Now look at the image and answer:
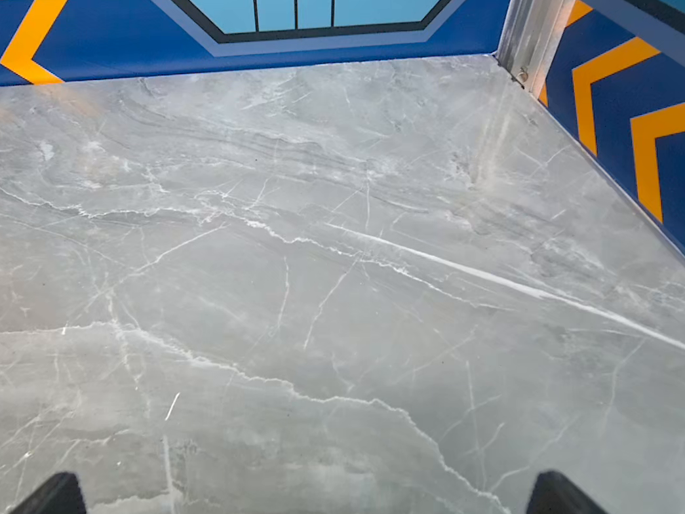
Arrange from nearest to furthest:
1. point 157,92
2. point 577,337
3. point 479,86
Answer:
1. point 577,337
2. point 157,92
3. point 479,86

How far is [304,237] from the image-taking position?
0.845 ft

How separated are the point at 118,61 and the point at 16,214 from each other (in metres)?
0.204

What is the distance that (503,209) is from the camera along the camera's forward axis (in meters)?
0.282

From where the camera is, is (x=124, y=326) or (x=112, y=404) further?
(x=124, y=326)

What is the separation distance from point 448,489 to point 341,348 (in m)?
0.070

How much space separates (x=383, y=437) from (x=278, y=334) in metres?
0.066

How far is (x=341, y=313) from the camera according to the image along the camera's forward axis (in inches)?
8.85

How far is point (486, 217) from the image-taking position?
27.7 cm

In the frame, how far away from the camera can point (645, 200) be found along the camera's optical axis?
365 mm

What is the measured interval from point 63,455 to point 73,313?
68mm

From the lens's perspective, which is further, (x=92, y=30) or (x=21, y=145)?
(x=92, y=30)

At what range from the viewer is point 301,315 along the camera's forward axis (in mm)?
223

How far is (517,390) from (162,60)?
15.53 inches

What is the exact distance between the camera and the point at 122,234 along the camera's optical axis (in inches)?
9.88

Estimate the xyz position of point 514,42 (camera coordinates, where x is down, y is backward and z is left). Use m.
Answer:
(-0.204, -0.453, -0.172)

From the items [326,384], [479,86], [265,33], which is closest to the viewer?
[326,384]

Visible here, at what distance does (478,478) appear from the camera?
178 mm

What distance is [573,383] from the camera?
20.8 centimetres

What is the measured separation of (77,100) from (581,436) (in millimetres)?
397

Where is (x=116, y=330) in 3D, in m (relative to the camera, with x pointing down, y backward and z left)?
(0.033, -0.211, 0.111)

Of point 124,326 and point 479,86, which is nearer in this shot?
point 124,326

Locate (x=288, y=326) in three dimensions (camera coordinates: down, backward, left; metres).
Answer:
(0.032, -0.218, 0.028)
